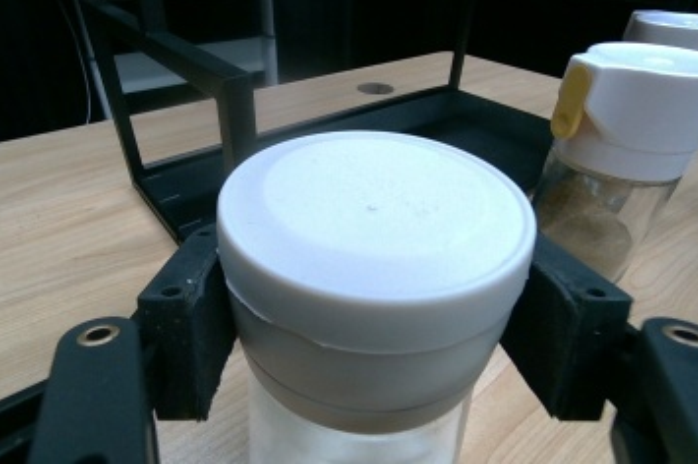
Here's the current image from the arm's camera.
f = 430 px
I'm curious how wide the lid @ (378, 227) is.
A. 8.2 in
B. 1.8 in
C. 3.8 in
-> B
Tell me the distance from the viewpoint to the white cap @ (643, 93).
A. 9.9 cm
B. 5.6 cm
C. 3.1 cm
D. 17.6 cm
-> D
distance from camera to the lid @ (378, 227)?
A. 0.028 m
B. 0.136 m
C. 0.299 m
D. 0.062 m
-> D
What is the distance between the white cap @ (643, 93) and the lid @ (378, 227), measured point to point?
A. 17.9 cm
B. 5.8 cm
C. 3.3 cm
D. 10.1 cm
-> A
